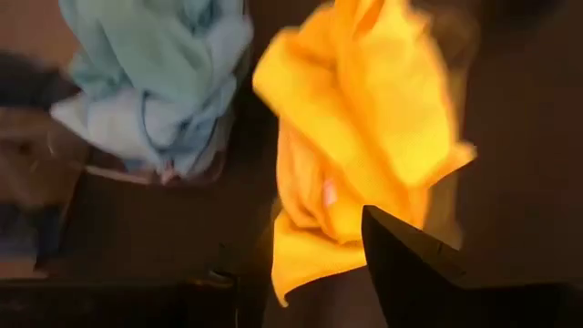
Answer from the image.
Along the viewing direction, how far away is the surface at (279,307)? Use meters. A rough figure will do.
Its depth is about 0.35 m.
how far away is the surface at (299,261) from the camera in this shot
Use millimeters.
246 mm, roughly.
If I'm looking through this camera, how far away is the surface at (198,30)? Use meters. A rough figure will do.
It's roughly 0.29 m from the lens.
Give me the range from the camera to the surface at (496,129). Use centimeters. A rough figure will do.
About 37 cm from the camera.
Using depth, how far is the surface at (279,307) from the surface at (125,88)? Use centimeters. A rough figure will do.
Roughly 30 cm.
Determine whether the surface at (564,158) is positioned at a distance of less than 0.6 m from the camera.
Yes.
